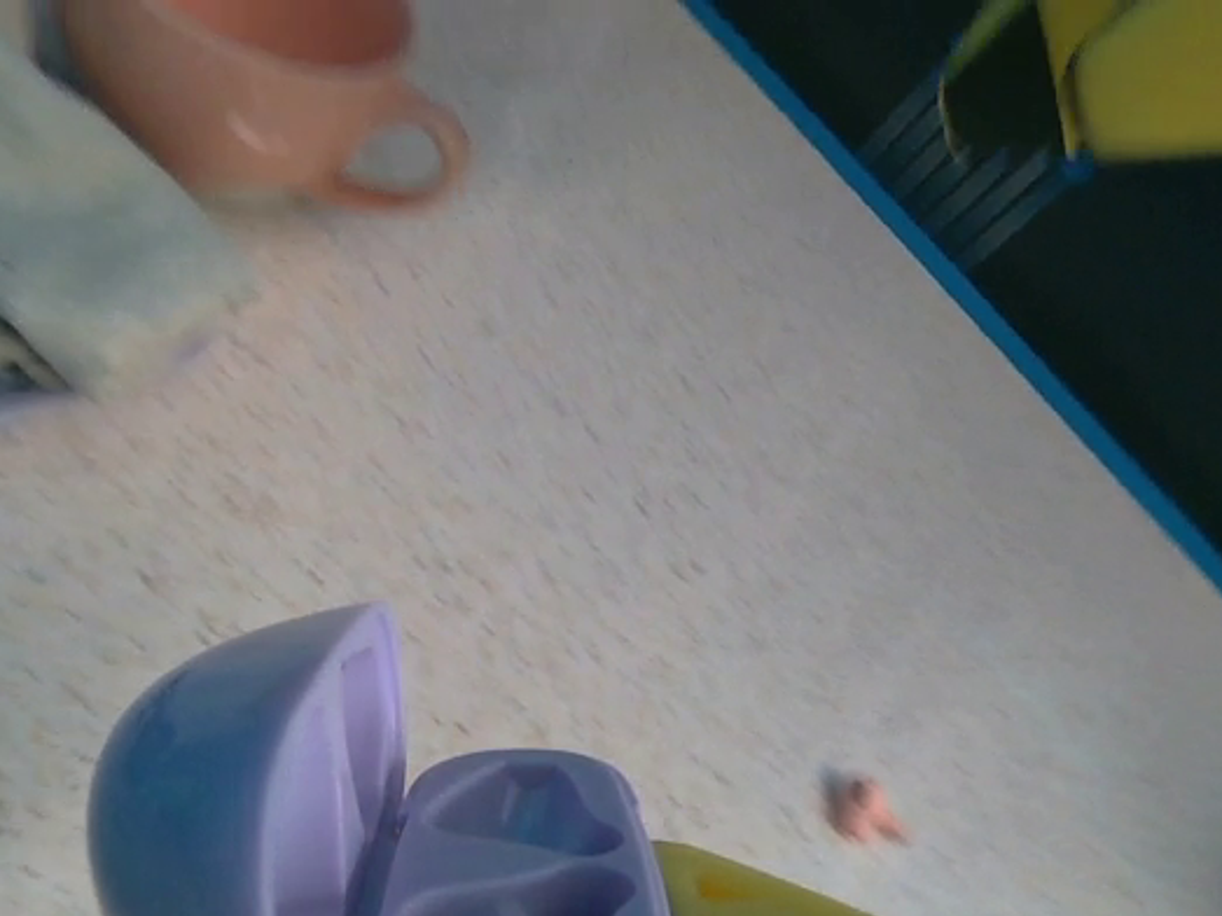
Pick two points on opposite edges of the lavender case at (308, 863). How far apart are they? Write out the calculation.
Actual size ≈ 3.9 cm
Edge pixels: (92, 863), (655, 863)
Apparent size = 655 − 92 = 563 px
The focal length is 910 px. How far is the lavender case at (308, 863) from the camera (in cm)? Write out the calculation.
Depth = focal length × actual size ÷ apparent size = 910 × 3.9 ÷ 563 = 6.3 cm
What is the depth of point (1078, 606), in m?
0.492
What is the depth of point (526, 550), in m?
0.324
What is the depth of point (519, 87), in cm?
48.5
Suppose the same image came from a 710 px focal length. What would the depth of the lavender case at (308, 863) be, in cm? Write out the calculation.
Depth = focal length × actual size ÷ apparent size = 710 × 3.9 ÷ 563 = 4.9 cm
